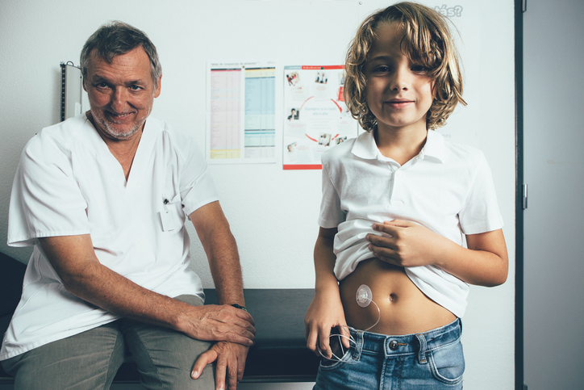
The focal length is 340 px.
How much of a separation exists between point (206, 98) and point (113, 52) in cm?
62

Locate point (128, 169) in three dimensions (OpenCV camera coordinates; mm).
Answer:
(-518, -82, 1072)

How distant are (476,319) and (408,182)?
1207 millimetres

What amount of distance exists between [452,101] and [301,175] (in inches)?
35.4

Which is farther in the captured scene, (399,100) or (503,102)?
(503,102)

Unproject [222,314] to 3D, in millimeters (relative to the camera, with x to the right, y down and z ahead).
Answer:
(-196, 335, 948)

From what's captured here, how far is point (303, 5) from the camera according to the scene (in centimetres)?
158

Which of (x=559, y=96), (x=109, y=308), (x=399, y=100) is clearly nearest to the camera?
(x=399, y=100)

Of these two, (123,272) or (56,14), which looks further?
(56,14)

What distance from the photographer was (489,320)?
1588 mm

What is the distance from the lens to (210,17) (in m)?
1.59

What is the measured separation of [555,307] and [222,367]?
150cm

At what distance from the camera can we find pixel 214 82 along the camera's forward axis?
1.61 m

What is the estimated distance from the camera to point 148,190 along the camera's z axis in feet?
3.52

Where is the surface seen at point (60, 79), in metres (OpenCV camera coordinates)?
(-1.11, -0.55, 1.62)

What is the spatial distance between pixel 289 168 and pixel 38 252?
101cm

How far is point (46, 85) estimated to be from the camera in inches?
64.0

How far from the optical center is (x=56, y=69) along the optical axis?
64.1 inches

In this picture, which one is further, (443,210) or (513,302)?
(513,302)

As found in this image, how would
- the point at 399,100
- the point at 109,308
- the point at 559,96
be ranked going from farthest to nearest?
the point at 559,96 → the point at 109,308 → the point at 399,100

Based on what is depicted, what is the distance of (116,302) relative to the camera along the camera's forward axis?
89 cm

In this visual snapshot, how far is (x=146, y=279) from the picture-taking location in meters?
1.01

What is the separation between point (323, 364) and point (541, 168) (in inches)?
55.4
